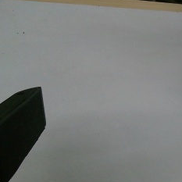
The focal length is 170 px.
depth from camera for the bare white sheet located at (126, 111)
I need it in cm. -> 20.4 cm
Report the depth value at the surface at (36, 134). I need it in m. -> 0.086 m
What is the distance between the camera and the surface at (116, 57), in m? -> 0.265 m
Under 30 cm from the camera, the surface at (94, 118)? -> Yep
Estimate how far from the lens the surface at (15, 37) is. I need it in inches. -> 10.5 in
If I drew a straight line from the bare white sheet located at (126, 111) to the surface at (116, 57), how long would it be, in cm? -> 9.9 cm
